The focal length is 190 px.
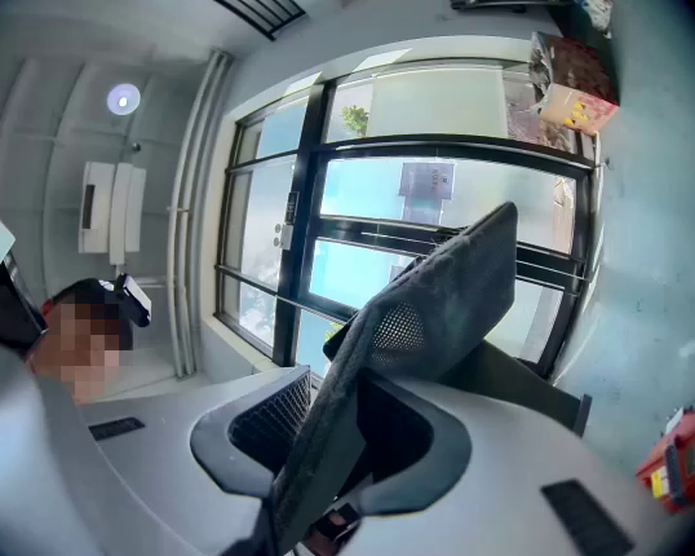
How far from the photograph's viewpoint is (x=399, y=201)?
5.293 ft

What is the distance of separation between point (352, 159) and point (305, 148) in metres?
0.645

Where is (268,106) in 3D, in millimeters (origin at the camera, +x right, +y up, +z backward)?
(-1168, 2628, -2218)

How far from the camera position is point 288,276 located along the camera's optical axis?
221.0 cm

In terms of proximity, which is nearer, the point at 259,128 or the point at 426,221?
the point at 426,221

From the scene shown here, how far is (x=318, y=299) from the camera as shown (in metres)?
2.104

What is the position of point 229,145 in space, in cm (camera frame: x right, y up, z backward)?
(-196.8, 224.9, -253.4)

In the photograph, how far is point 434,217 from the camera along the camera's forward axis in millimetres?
1486

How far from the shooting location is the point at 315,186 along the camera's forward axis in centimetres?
202.5

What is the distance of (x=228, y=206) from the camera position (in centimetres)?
283.2

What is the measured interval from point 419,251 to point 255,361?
92.67 inches

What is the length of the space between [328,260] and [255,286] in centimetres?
123.4

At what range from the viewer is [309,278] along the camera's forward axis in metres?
2.160

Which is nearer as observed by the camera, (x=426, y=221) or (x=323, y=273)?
(x=426, y=221)

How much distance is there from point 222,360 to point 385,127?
3795 millimetres

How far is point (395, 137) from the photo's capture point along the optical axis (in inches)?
60.98

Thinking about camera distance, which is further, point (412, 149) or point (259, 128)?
point (259, 128)
